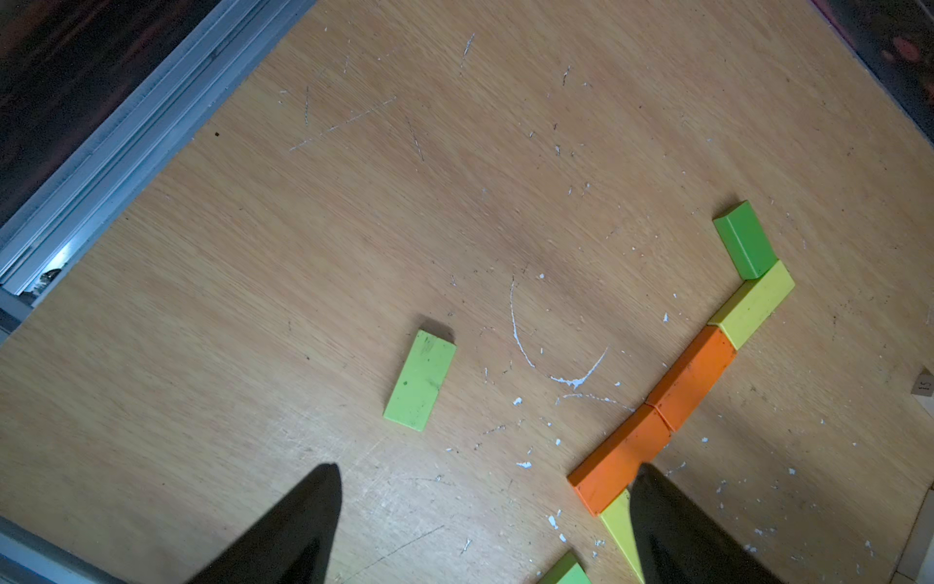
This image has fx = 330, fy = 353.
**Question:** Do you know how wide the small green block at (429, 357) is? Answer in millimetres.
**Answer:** 29 millimetres.

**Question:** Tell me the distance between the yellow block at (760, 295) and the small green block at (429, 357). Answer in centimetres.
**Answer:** 30.1 centimetres.

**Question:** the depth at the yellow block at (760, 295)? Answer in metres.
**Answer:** 0.297 metres.

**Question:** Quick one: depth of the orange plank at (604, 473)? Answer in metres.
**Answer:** 0.259 metres.

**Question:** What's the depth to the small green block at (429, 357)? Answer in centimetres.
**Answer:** 23.1 centimetres.

